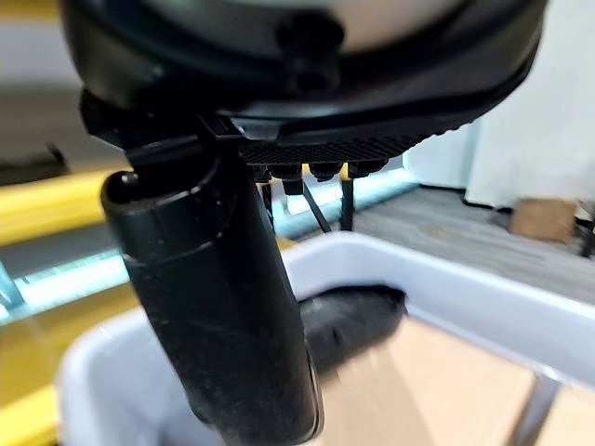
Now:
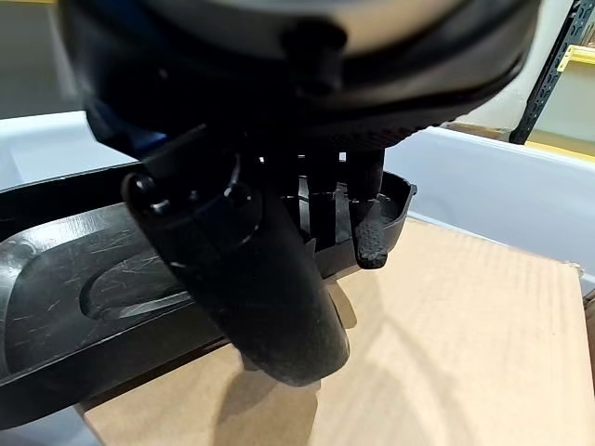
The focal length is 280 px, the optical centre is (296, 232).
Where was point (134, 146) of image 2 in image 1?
on the gripper
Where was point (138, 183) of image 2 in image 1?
on the gripper
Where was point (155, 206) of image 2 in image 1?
on the gripper
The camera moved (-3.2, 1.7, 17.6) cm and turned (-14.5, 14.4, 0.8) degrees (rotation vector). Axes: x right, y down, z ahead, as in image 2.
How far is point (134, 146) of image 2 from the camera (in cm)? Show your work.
In image 1: it moves with the camera, so can't triangulate
Depth by eye ~ 5.4 cm
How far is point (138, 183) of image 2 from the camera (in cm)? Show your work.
In image 1: it moves with the camera, so can't triangulate
Depth by eye ~ 5.6 cm
